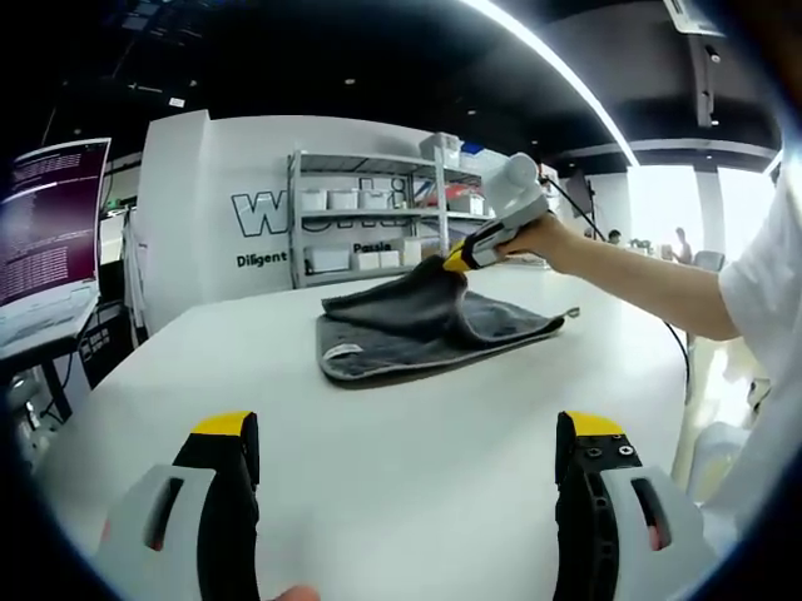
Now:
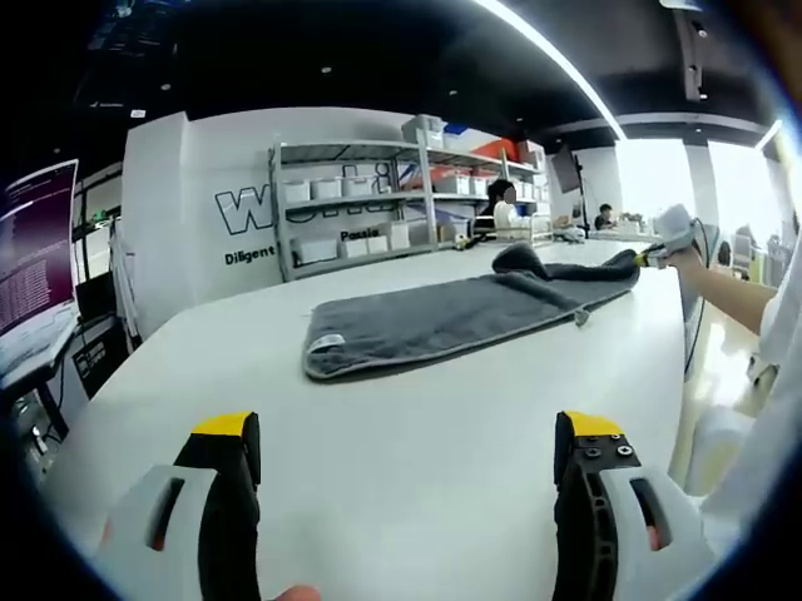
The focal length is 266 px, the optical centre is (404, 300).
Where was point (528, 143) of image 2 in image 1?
[542, 166]
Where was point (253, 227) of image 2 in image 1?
[268, 231]
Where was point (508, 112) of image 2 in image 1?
[523, 134]
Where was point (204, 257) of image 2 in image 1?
[216, 256]
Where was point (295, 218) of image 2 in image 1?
[309, 226]
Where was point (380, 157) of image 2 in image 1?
[397, 172]
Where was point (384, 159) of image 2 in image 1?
[400, 175]
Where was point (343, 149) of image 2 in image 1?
[362, 162]
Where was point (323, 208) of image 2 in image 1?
[338, 219]
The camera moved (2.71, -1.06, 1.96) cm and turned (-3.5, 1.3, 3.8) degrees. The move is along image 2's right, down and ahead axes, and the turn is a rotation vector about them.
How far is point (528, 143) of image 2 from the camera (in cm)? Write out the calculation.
Match in image 1: (542, 166)
Lens distortion: too large to triangulate
Estimated depth: about 430.6 cm
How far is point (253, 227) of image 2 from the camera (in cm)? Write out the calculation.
Match in image 1: (268, 231)
Lens distortion: too large to triangulate
Estimated depth: about 228.5 cm
